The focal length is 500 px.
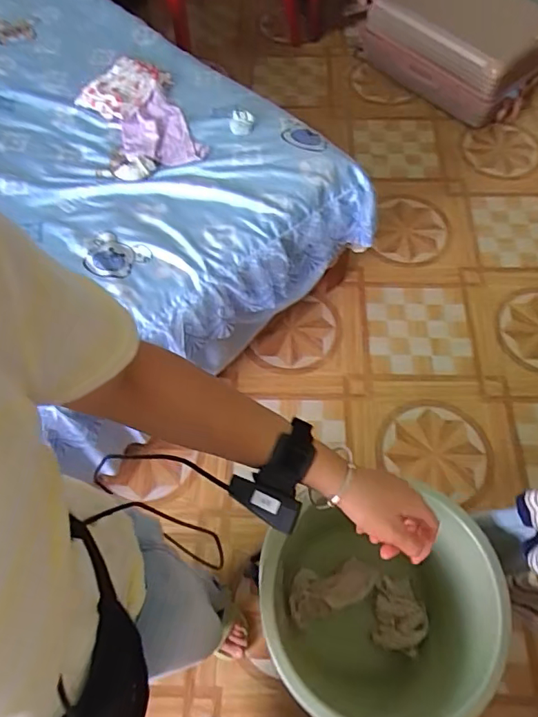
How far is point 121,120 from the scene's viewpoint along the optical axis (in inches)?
54.46

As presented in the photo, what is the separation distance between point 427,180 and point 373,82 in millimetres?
662

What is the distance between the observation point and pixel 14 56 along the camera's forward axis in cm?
156.7

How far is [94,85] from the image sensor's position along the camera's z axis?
4.633ft

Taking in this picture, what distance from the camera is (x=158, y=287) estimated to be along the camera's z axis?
1.152 metres

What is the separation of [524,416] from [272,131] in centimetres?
110.0

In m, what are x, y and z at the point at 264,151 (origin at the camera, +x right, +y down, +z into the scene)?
(-0.012, -0.534, 1.301)

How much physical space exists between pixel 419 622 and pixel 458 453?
0.729 metres

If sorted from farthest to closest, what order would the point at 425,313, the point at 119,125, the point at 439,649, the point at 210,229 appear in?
the point at 425,313
the point at 119,125
the point at 210,229
the point at 439,649

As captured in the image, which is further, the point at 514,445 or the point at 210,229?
the point at 514,445

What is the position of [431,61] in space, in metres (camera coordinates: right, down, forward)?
(0.681, -1.247, 2.114)

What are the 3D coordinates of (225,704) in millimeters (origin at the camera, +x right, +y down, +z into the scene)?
(-104, 824, 1201)

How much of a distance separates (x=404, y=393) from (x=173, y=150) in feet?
3.187

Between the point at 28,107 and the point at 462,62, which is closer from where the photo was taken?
the point at 28,107

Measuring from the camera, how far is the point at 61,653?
0.356 meters

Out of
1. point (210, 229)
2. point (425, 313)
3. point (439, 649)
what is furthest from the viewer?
point (425, 313)

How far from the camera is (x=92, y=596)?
1.382ft

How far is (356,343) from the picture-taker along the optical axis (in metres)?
1.676

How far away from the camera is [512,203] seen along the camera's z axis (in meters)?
1.941

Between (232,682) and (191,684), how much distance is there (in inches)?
3.93

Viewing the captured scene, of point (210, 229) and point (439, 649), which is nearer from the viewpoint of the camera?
point (439, 649)

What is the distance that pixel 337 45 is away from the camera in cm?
245.5

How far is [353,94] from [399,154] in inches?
19.69
